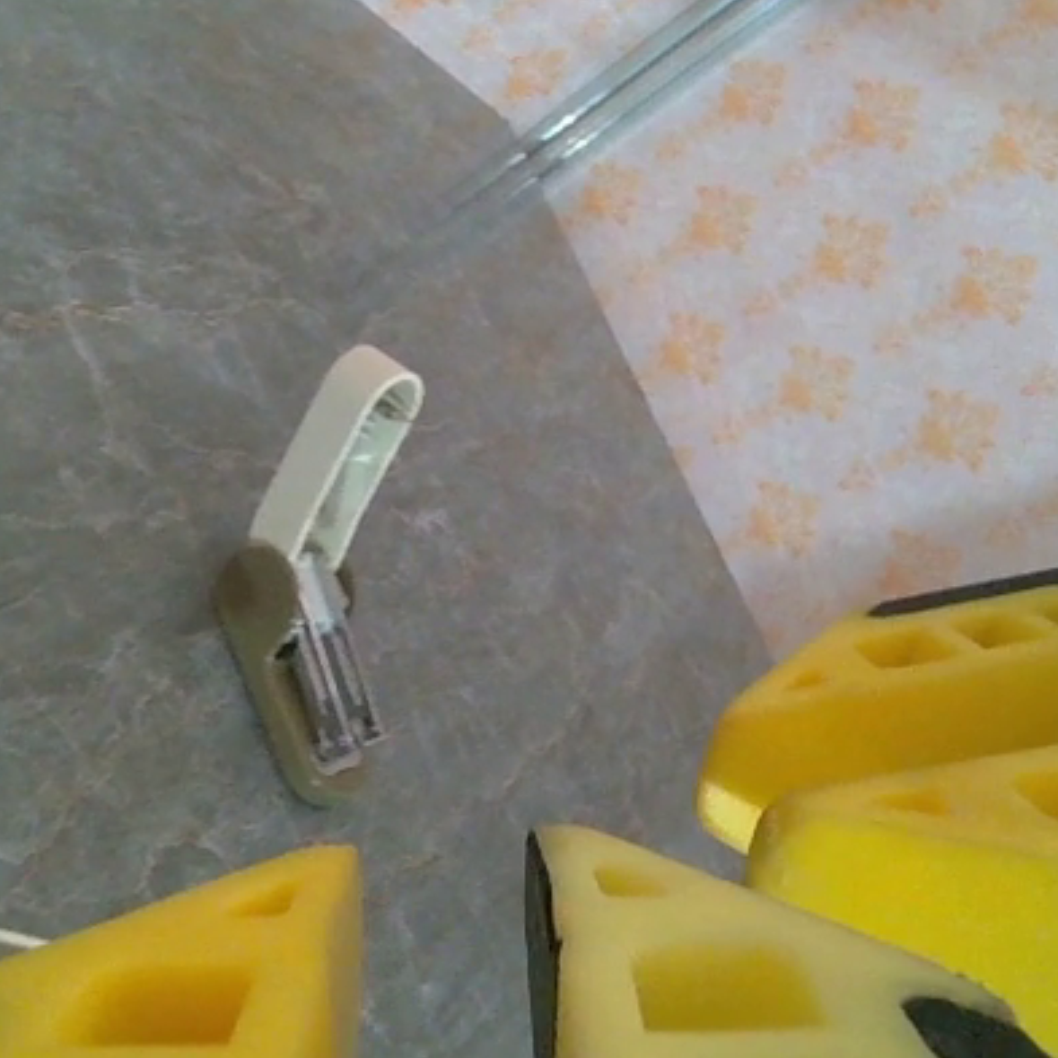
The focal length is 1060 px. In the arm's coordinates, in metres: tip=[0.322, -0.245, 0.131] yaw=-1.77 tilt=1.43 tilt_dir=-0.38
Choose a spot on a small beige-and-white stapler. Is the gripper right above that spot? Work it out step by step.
Small beige-and-white stapler: at (313, 615)
Where the gripper would land: left of the image
Offset right in the image: about 0.060 m
Offset up in the image: about 0.138 m
Image right, in the arm's axes = (cos(yaw), sin(yaw)) = (cos(-1.77), sin(-1.77)) = (-0.198, -0.980)
Image up, in the arm's axes = (-sin(yaw), cos(yaw)) = (0.980, -0.198)
Move = offset right * image right + offset up * image up = 0.060 * (-0.198, -0.980) + 0.138 * (0.980, -0.198) = (0.123, -0.086) m
Goal = tip + move = (0.322, -0.245) + (0.123, -0.086) = (0.445, -0.331) m
Distance to move = sqrt(0.123^2 + (-0.086)^2) = 0.150 m
Lined up (within 0.02 m)? 0.150 >= 0.02, so no
